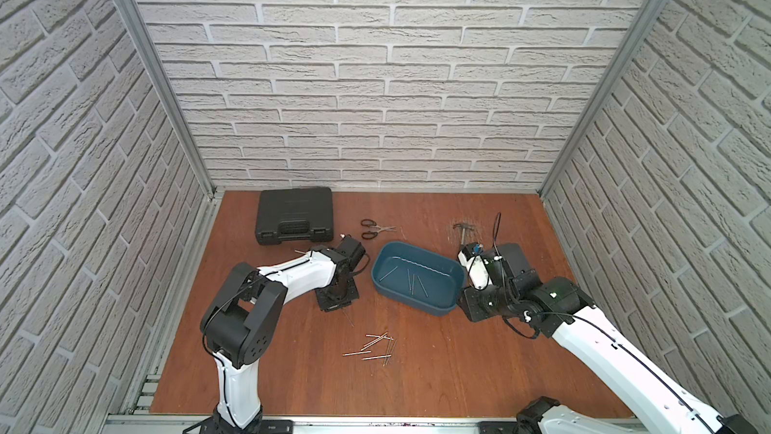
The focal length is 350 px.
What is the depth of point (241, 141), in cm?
111.8
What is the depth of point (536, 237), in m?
1.111
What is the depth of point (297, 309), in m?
0.949
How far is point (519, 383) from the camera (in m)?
0.837
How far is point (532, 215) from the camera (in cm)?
117.2
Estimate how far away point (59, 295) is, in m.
0.642
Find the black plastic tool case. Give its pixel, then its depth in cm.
(301, 213), 110.6 cm
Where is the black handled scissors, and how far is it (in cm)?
(369, 223), 114.1 cm
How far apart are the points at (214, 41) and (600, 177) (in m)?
1.099
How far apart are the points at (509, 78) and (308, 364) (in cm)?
91.8
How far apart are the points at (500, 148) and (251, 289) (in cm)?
91.9
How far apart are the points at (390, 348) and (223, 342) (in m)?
0.484
